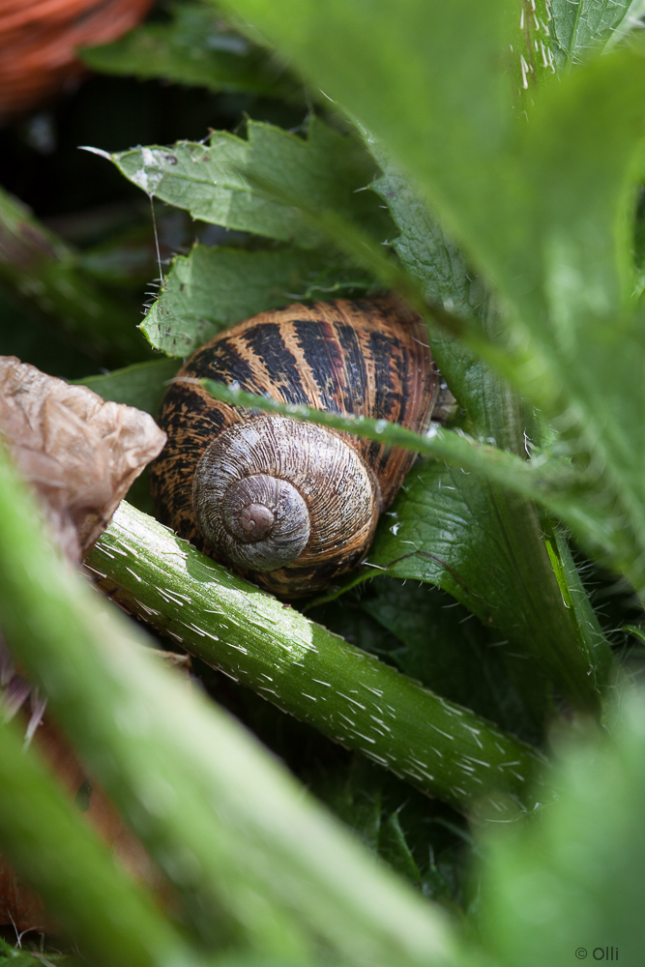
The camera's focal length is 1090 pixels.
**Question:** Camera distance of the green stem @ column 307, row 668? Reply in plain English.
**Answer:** 97 millimeters from the camera.

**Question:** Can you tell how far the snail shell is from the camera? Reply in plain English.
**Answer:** The snail shell sits about 104 millimeters away.

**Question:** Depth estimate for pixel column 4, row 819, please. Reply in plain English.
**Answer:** Depth: 66 millimeters.

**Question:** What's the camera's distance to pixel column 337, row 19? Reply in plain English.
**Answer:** Its depth is about 64 millimeters.

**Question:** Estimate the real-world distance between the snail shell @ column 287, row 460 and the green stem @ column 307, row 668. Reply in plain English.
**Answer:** About 20 millimeters apart.

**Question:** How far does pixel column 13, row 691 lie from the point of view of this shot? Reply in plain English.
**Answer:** That's 78 millimeters.

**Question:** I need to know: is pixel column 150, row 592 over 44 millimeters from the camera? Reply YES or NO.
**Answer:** YES

